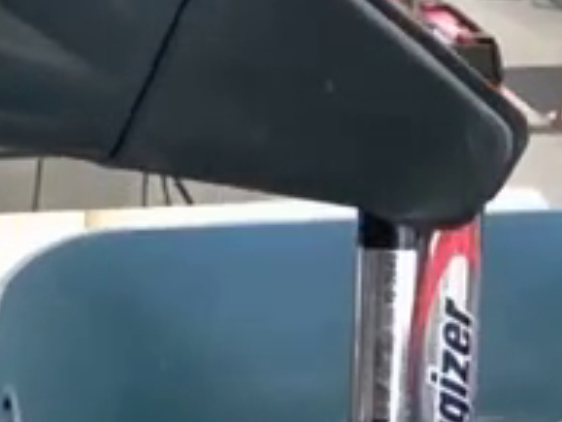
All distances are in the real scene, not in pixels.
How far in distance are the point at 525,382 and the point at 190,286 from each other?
0.115m

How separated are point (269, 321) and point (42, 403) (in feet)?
0.232

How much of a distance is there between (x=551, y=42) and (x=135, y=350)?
372.3 centimetres

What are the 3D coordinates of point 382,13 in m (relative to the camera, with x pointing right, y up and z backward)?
(0.011, 0.021, -0.103)

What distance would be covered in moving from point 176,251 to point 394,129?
17.2 centimetres

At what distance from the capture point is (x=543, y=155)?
274.3 cm

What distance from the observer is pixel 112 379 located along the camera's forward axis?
0.267m

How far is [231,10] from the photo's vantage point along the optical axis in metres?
0.097

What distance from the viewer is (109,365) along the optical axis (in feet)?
0.871

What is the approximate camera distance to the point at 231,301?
0.273 metres

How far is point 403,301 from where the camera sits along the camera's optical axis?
10.2 centimetres

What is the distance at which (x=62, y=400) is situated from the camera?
253 millimetres

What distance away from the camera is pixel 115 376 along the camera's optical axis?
0.878ft

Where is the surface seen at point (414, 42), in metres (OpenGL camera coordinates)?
(0.014, 0.017, -0.099)

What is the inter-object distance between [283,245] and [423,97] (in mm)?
175

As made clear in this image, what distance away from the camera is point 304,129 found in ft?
0.324

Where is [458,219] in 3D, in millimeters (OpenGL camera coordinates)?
(19, -1, -101)
